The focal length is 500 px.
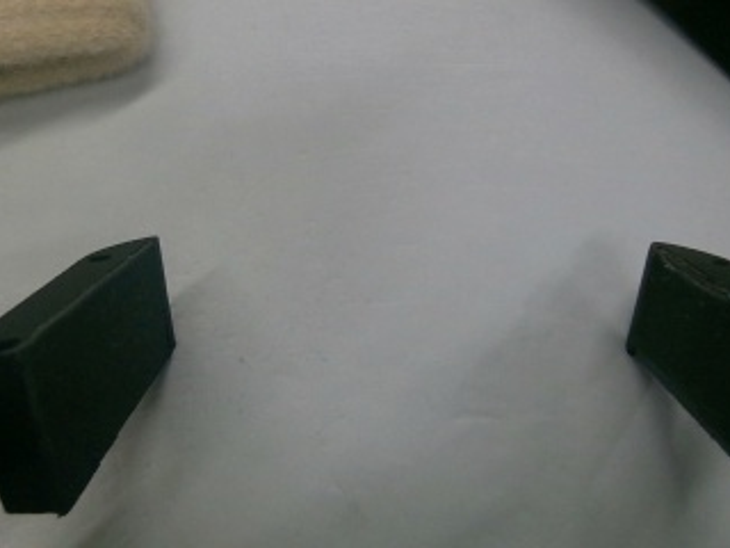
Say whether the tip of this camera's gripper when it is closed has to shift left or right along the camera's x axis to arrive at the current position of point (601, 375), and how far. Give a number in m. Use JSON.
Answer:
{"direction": "right", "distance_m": 0.036}

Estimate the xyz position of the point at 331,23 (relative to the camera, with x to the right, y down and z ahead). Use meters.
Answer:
(-0.009, -0.068, 0.134)

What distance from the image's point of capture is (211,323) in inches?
3.92

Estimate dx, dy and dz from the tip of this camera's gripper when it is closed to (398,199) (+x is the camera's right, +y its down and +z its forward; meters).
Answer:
(-0.003, -0.019, 0.001)

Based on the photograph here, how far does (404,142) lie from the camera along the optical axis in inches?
4.69

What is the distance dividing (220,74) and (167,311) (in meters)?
0.069

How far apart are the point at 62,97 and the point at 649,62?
153 millimetres

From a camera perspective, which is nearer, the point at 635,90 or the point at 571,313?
the point at 571,313

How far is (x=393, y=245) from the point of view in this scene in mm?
108

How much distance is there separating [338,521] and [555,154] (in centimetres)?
9.4

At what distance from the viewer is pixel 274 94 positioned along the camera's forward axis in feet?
0.407

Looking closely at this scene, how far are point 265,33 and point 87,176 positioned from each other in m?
0.059

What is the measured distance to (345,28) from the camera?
0.134 m

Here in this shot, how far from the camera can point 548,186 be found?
0.379 ft

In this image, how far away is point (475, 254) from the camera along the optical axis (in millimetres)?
107

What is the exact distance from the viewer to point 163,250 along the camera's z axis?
10.6 cm

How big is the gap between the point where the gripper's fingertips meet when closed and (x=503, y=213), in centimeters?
2.6

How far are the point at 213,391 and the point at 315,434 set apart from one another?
21 mm

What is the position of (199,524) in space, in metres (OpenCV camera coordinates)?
(-0.028, 0.043, 0.085)

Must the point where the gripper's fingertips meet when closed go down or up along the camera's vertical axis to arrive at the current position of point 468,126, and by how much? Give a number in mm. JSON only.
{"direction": "up", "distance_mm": 38}

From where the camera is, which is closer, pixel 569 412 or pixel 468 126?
pixel 569 412

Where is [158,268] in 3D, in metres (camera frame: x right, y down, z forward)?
(-0.035, -0.001, 0.084)

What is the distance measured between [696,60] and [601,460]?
0.372 ft

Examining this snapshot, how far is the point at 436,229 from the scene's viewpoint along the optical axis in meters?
0.110

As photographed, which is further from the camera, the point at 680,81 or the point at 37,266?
the point at 680,81
